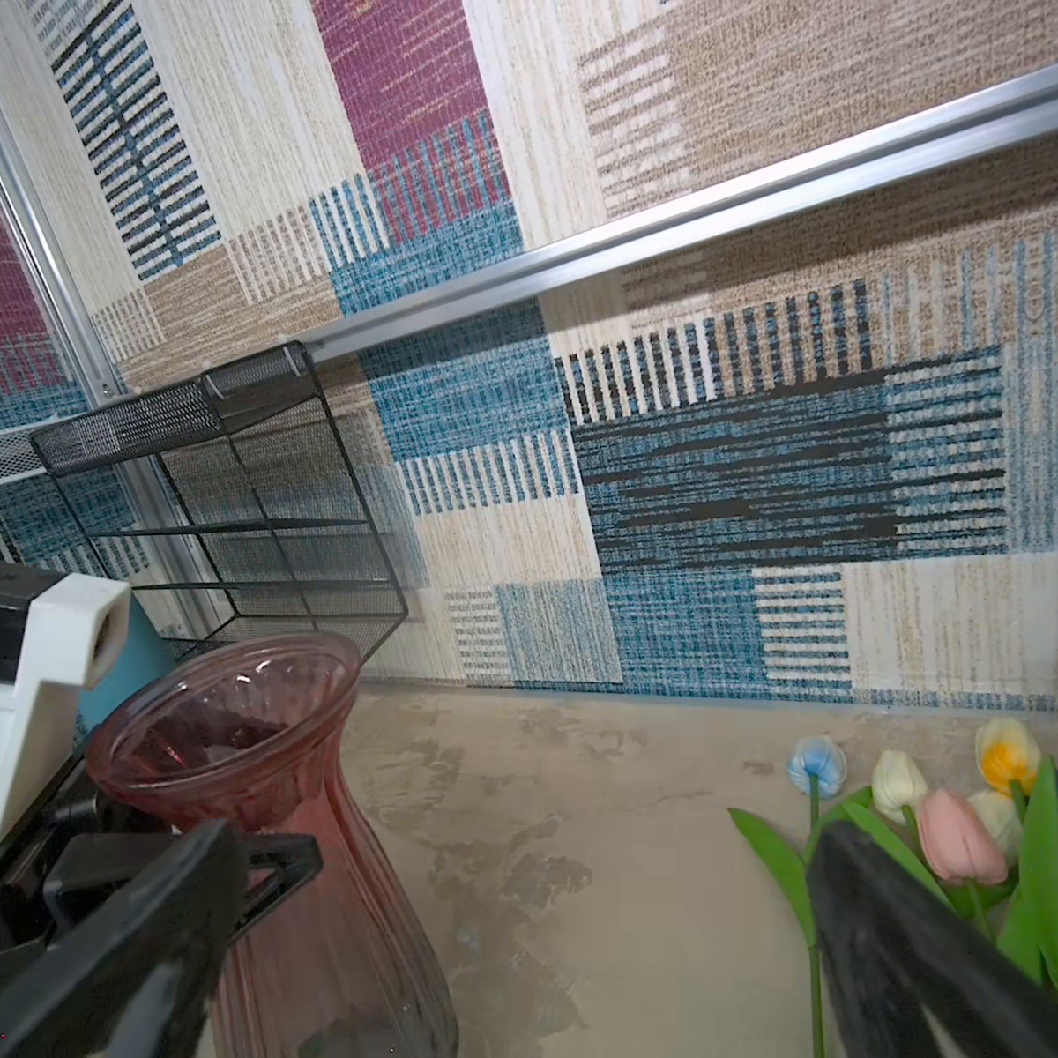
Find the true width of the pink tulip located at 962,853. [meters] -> 0.034 meters
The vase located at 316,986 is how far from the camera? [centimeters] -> It's roughly 24.5 centimeters from the lens.
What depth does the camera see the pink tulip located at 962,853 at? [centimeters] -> Roughly 31.4 centimeters.
